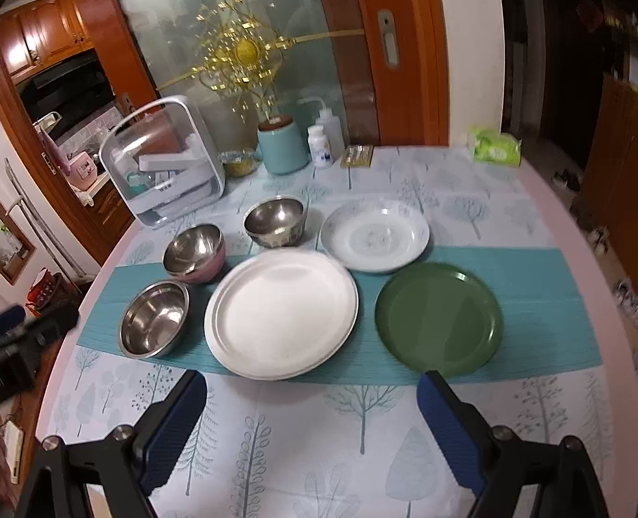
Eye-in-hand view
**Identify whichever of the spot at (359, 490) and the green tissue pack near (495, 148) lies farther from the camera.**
I think the green tissue pack near (495, 148).

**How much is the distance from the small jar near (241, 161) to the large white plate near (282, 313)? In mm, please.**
I'd say 487 mm.

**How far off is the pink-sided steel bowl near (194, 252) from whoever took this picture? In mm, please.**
I'd estimate 496 mm.

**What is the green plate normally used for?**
It is normally used for serving or holding food.

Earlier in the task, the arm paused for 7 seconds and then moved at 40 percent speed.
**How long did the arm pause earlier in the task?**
The arm paused for 7 seconds.

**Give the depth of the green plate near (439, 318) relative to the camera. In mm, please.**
351 mm or so.

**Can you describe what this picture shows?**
Two dark robot grippers reach toward a table with a tree-patterned cover and a teal runner, which holds plates, metal bowls and a few containers.

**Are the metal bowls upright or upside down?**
Upright

